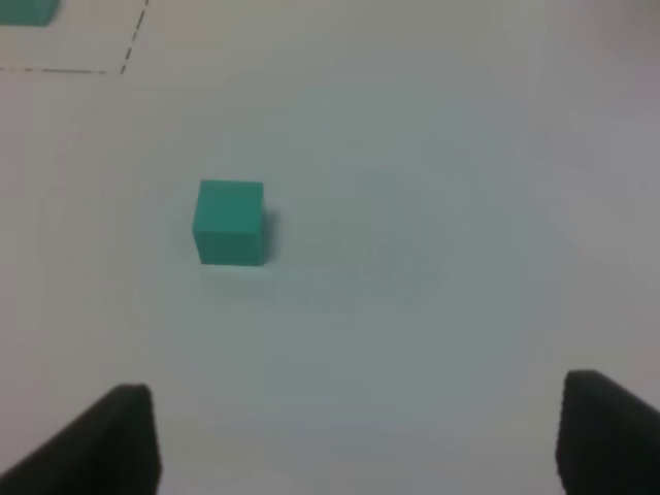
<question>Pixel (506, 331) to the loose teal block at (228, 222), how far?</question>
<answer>approximately 182mm</answer>
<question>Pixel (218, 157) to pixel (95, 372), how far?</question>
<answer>approximately 177mm</answer>
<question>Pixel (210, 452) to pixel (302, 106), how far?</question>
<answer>approximately 274mm</answer>
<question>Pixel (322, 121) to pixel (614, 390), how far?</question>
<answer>approximately 402mm</answer>
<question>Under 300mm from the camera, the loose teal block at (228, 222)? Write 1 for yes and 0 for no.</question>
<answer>0</answer>
